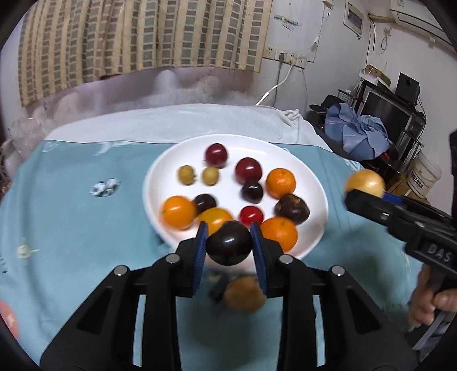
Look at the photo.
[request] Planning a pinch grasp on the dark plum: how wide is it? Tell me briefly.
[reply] Measured across, the dark plum comes to 0.029 metres.
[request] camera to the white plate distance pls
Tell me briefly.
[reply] From the lens, the white plate is about 0.262 metres away.
